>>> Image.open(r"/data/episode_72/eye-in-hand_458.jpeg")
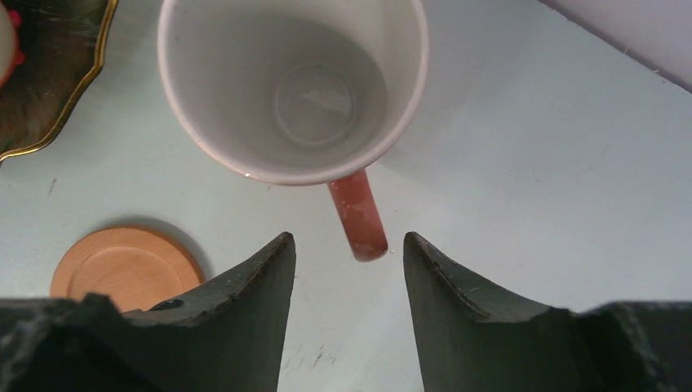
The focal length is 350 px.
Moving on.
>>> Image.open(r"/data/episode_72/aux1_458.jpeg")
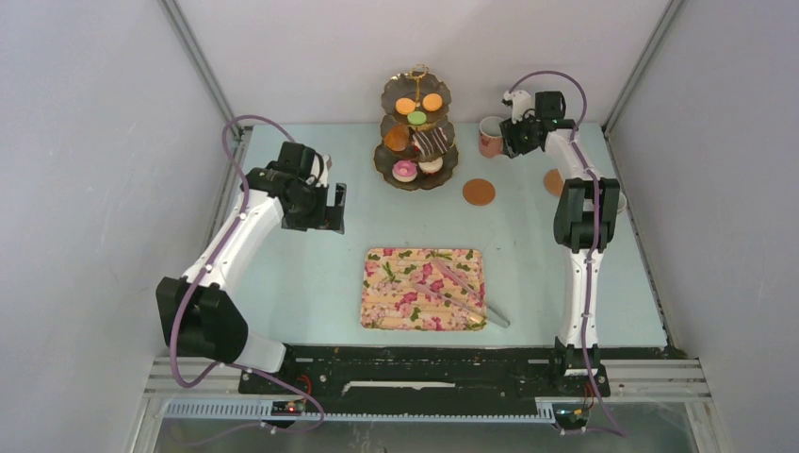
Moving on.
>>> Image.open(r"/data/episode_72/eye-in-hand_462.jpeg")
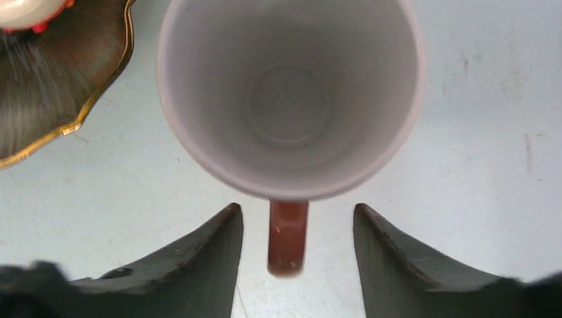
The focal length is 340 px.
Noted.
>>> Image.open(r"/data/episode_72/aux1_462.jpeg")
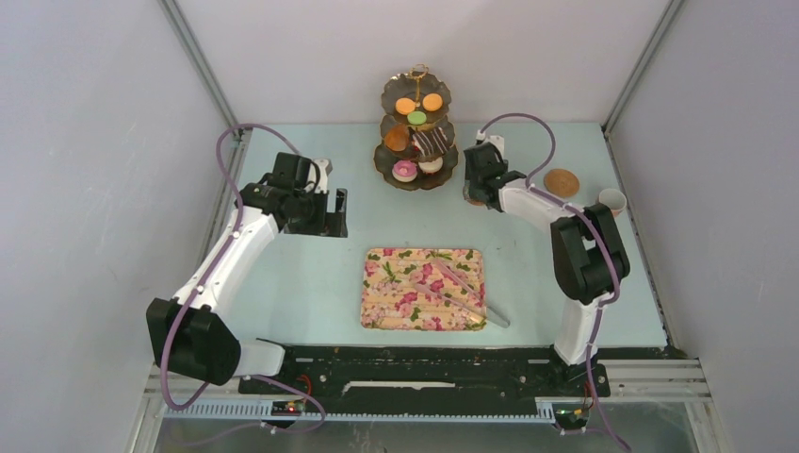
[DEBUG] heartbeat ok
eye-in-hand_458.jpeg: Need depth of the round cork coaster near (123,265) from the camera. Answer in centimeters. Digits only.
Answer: 20.8
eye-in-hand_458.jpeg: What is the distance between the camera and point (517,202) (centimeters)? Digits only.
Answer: 21.7
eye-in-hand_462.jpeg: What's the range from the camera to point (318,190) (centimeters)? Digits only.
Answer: 10.2
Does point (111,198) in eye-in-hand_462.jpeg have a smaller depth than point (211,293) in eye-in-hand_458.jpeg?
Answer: no
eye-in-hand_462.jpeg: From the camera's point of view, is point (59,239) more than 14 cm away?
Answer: yes
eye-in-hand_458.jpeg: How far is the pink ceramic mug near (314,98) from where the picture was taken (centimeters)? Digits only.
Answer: 20.7
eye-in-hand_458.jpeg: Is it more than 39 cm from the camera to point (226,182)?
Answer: no
